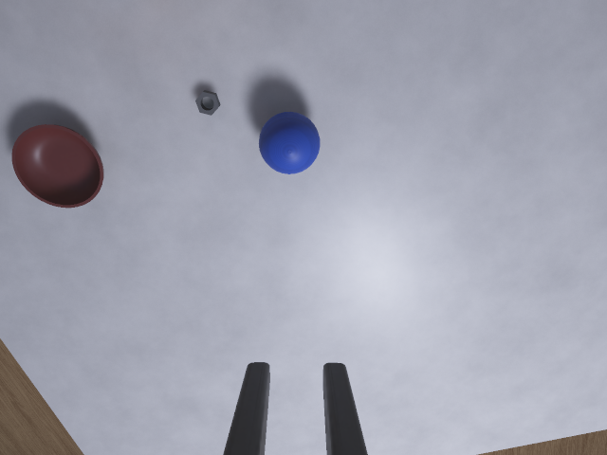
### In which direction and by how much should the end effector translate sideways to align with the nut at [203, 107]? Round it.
9 centimeters to the left.

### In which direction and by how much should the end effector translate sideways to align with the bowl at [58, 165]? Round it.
24 centimeters to the left.

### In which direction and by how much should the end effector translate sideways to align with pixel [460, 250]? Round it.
18 centimeters to the right.

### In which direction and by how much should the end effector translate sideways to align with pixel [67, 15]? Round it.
20 centimeters to the left.

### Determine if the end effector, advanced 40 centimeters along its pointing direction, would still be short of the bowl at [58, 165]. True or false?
False.

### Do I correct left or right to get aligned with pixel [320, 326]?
Right.

